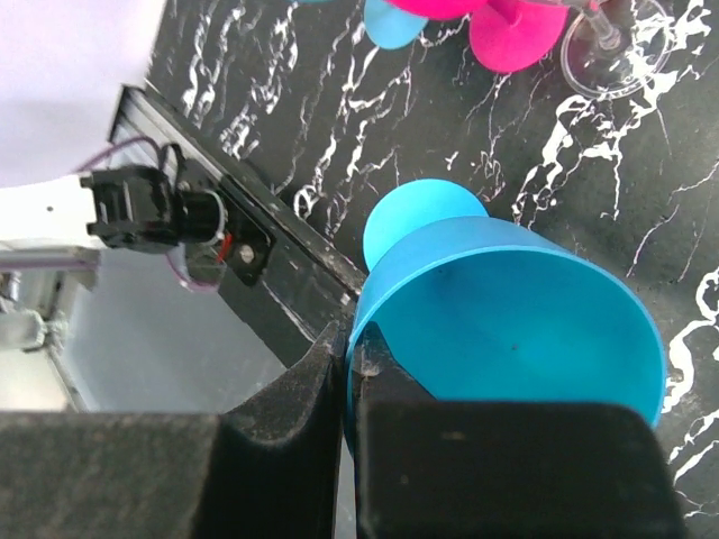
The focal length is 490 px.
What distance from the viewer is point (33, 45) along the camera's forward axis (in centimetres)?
62.5

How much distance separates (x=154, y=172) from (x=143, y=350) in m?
0.35

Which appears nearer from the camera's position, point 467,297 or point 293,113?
point 467,297

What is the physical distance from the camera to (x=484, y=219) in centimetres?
15.0

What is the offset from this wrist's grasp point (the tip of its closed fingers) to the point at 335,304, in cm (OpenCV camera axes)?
(-2.1, 1.6, 33.9)

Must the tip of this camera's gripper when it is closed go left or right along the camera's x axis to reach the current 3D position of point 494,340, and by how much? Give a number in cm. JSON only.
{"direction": "right", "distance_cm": 5.3}

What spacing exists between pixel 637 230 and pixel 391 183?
0.670ft

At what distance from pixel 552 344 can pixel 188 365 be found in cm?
59.2

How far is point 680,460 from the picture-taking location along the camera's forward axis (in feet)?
0.98

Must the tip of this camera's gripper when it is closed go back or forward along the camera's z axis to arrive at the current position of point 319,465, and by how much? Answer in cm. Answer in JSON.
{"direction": "back", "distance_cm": 7.6}

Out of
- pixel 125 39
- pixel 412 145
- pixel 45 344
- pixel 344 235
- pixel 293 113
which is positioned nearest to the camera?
pixel 412 145

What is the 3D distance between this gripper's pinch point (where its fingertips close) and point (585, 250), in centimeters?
24.6

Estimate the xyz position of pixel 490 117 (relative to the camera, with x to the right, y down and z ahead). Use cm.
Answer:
(10.1, -11.8, 37.4)

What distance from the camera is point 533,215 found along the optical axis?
35.6 cm

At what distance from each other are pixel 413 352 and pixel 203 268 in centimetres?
50.5

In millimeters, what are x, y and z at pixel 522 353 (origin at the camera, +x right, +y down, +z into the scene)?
(57, 29, 168)

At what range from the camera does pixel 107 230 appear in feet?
1.53

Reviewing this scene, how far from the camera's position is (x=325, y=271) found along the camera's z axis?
1.632 ft

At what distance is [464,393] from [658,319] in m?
0.21

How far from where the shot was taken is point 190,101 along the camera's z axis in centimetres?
63.3

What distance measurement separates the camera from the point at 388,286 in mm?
122

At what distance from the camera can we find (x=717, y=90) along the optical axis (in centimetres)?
28.2

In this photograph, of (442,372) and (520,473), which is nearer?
(520,473)

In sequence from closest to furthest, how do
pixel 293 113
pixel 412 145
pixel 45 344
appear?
pixel 412 145 < pixel 293 113 < pixel 45 344

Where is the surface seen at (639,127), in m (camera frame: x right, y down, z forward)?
(0.182, -0.092, 0.309)

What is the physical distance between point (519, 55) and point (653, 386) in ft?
1.01

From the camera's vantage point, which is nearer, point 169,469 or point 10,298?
point 169,469
